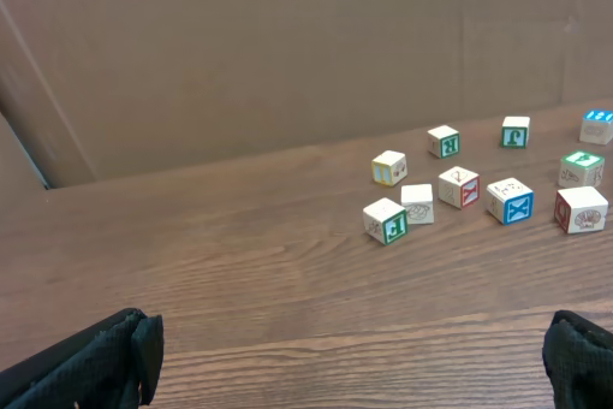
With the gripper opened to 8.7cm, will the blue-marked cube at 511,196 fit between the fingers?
Yes
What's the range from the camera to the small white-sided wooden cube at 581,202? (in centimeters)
33.7cm
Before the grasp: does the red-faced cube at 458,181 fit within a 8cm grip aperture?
Yes
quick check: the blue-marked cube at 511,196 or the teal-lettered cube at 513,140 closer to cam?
The blue-marked cube
